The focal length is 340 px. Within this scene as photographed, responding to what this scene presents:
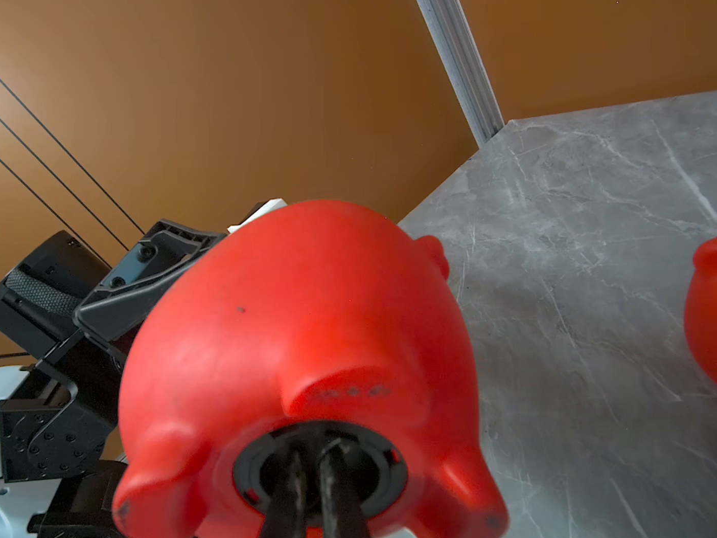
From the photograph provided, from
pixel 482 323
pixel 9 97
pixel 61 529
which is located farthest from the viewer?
pixel 9 97

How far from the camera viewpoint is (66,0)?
0.409 m

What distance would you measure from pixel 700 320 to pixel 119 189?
0.623 m

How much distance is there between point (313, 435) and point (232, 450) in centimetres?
1.8

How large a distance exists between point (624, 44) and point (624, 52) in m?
0.010

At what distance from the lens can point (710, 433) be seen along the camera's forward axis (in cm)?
22.7

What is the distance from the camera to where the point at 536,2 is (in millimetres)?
537

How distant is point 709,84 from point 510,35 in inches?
10.26

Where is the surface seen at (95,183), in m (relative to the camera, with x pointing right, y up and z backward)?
(-0.394, 0.119, -0.467)

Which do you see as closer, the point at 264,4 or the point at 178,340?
the point at 178,340

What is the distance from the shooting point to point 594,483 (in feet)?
0.770

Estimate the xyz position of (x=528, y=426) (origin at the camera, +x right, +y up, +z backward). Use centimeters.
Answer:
(12.5, -11.1, -27.8)

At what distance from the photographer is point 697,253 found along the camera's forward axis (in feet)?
0.625

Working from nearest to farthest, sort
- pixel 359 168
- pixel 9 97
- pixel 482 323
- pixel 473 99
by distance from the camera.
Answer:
1. pixel 482 323
2. pixel 9 97
3. pixel 359 168
4. pixel 473 99

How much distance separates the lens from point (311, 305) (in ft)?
0.245

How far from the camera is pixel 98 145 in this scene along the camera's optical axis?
1.507ft

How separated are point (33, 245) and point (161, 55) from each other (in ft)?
1.059

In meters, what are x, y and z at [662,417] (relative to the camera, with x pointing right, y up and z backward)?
(0.188, -0.087, -0.243)

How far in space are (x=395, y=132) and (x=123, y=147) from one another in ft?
1.501

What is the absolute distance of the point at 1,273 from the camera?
0.439m

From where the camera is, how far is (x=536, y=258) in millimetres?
399

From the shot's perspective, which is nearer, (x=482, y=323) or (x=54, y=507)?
(x=54, y=507)

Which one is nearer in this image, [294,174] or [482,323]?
[482,323]
